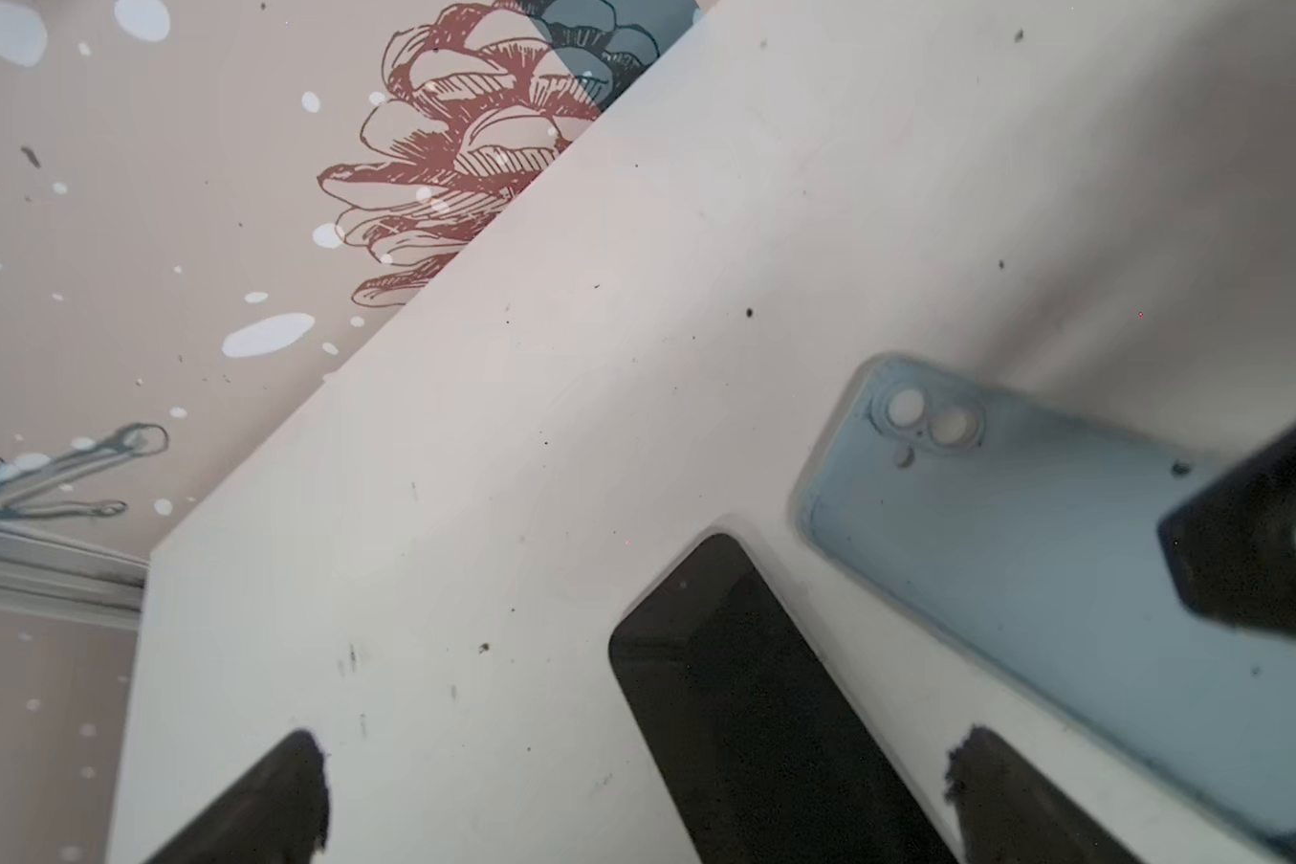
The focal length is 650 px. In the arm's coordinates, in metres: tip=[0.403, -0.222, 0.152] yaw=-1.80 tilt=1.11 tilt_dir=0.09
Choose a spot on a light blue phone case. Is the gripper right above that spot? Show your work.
Light blue phone case: pixel (998, 526)
Spot straight below the gripper: (872, 788)
Offset right in the picture ~ 0.052 m
Offset up in the picture ~ 0.067 m
Picture right, in the arm's axes = (cos(yaw), sin(yaw)) = (cos(-1.80), sin(-1.80)) = (-0.227, -0.974)
Picture up, in the arm's axes = (-sin(yaw), cos(yaw)) = (0.974, -0.227)
Move = offset right * picture right + offset up * picture up = 0.052 * (-0.227, -0.974) + 0.067 * (0.974, -0.227) = (0.053, -0.066) m
Goal = tip + move = (0.403, -0.222) + (0.053, -0.066) = (0.456, -0.288) m
Length of the move = sqrt(0.053**2 + (-0.066)**2) = 0.085 m
Lined up (within 0.02 m)? 0.085 >= 0.02, so no
